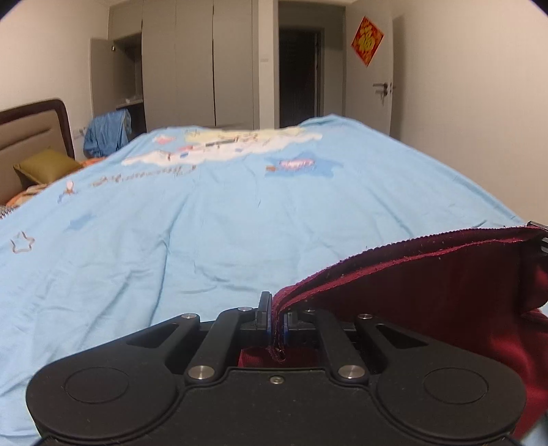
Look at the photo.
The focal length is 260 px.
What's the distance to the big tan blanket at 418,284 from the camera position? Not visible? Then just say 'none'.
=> none
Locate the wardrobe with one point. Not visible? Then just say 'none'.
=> 199,65
